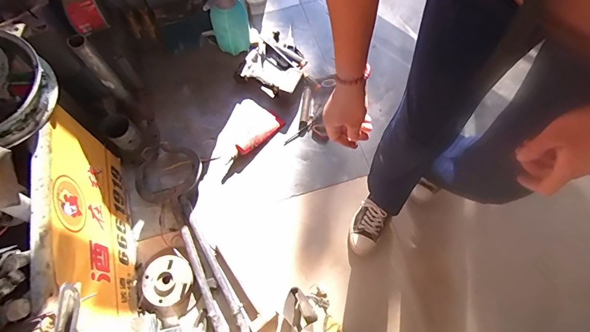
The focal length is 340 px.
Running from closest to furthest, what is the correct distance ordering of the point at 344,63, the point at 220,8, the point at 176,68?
the point at 344,63
the point at 220,8
the point at 176,68

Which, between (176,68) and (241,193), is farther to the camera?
(176,68)

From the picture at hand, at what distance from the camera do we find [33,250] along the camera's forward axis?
0.64 meters

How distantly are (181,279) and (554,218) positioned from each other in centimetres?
114.2

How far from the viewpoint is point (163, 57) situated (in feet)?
4.23

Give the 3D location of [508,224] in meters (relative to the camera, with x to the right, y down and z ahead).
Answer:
(0.671, 0.183, 1.075)

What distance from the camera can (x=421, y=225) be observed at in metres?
1.09

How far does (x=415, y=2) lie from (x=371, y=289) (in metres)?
1.16

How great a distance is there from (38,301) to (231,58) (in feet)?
3.39

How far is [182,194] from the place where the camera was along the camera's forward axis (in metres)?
1.09

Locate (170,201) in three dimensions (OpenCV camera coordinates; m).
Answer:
(-0.389, 0.110, 1.067)

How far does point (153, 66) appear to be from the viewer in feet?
4.18

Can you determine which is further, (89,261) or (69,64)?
(69,64)

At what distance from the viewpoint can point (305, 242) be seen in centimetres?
106.7

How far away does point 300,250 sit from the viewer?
1.05m

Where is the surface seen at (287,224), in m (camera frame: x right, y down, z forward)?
(-0.025, 0.187, 1.091)

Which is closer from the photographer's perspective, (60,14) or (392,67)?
(60,14)

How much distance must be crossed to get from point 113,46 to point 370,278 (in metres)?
1.13

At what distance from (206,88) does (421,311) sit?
1092 mm

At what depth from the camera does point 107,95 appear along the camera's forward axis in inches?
49.80

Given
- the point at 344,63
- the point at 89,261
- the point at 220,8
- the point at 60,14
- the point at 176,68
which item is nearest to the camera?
the point at 344,63

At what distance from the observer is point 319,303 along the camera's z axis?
986mm

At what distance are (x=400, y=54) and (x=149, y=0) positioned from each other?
3.062 feet
